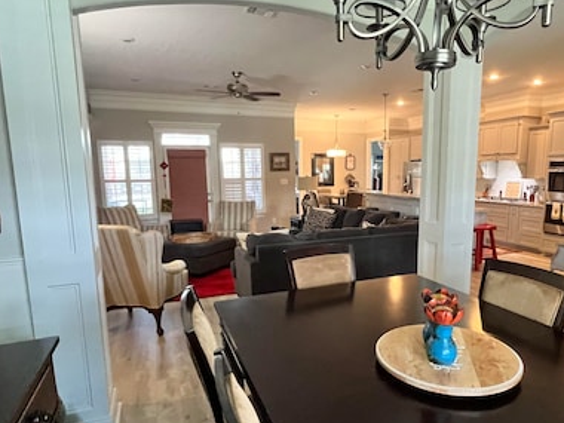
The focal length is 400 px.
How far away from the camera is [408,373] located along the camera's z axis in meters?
1.15

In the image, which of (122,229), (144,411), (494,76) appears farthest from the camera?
(494,76)

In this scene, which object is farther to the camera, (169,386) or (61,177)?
(169,386)

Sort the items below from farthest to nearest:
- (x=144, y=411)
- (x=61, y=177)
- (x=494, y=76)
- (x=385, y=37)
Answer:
(x=494, y=76)
(x=144, y=411)
(x=61, y=177)
(x=385, y=37)

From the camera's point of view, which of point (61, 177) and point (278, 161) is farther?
point (278, 161)

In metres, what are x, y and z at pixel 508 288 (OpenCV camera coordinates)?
(1.08, 0.37, 1.82)

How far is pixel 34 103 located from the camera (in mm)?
2017

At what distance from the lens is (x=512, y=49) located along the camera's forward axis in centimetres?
435

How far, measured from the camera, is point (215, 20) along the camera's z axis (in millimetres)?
3870

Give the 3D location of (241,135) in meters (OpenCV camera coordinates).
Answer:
(-0.78, -1.50, 8.33)

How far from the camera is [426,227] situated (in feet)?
10.2

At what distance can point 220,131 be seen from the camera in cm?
821

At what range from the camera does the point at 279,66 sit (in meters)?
5.43

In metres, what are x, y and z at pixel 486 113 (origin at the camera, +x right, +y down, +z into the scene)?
(4.08, -1.94, 7.77)

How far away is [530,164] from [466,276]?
504 cm

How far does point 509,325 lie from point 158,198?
7.14 meters

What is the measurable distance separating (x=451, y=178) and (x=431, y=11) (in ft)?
3.83

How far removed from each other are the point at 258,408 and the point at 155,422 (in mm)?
1549

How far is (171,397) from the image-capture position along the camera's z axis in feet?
8.76

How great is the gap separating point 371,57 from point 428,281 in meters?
3.59

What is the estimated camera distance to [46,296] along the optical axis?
6.95 feet

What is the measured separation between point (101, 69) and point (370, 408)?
595 cm

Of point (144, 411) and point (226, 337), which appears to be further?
point (144, 411)
